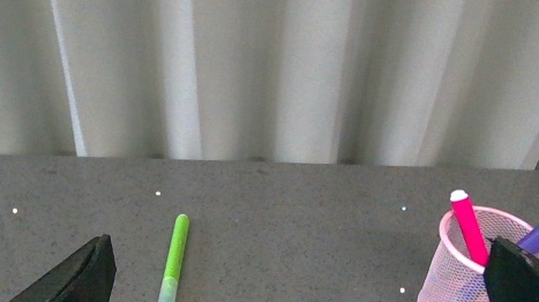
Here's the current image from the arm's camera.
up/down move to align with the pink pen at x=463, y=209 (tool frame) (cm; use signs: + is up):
-14
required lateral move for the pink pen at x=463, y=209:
right
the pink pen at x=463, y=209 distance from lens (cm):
35
